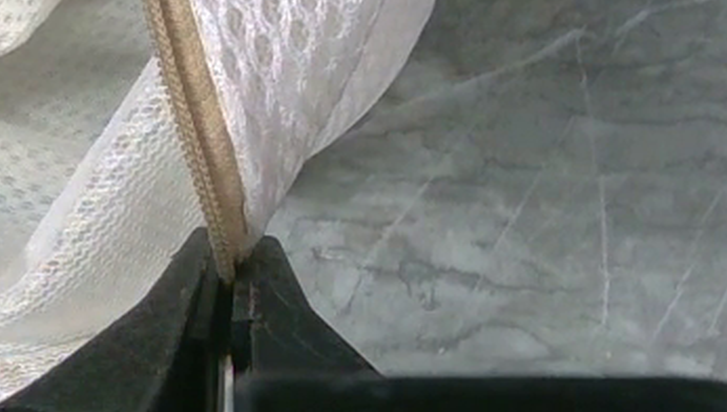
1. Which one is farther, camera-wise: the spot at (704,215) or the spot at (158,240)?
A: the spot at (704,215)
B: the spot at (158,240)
A
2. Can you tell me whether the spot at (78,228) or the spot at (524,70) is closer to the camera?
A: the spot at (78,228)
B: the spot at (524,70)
A
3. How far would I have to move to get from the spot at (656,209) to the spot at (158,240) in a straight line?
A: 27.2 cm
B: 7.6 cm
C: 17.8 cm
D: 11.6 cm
D
